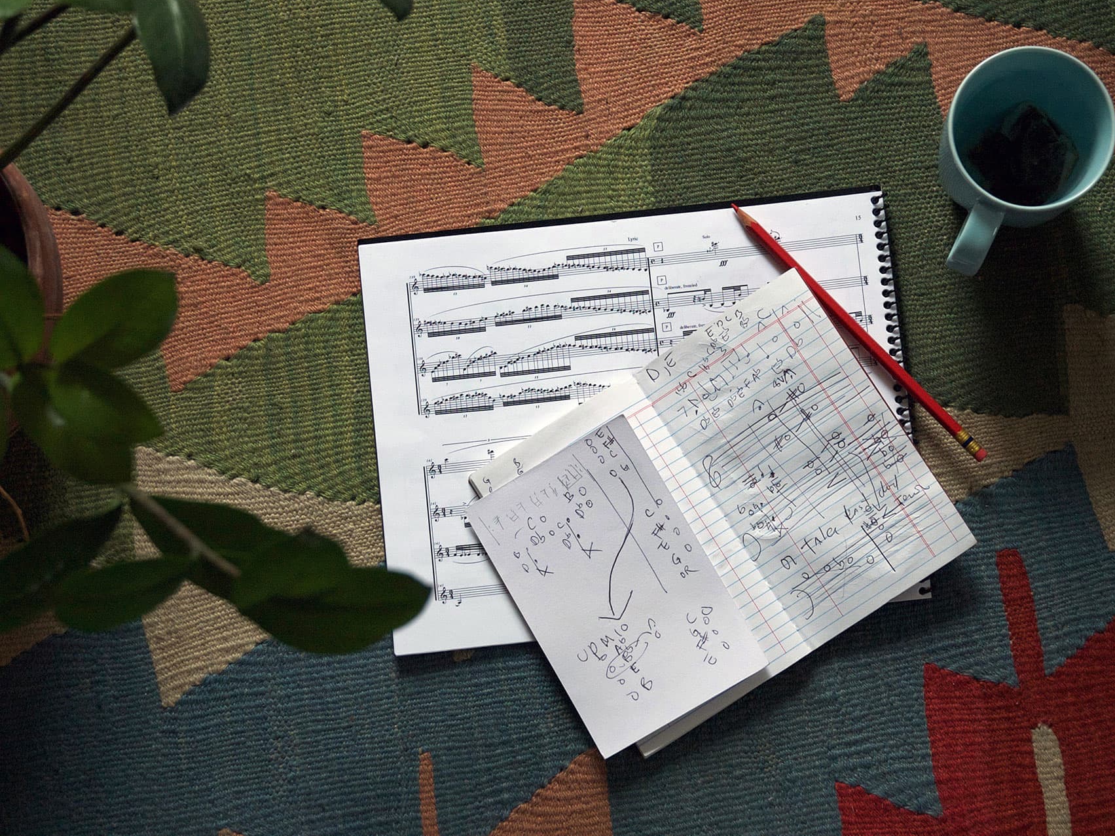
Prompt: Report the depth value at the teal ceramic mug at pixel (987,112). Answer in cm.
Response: Approx. 59.1 cm

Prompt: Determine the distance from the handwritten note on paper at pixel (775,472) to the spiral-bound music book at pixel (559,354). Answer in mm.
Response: Approx. 129 mm

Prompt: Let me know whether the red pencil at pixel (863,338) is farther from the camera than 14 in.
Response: Yes

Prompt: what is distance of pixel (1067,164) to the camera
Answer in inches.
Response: Approx. 22.8 in

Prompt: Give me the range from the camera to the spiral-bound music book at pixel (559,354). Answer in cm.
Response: Approx. 60.2 cm

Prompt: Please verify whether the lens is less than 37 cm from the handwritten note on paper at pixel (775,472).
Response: No

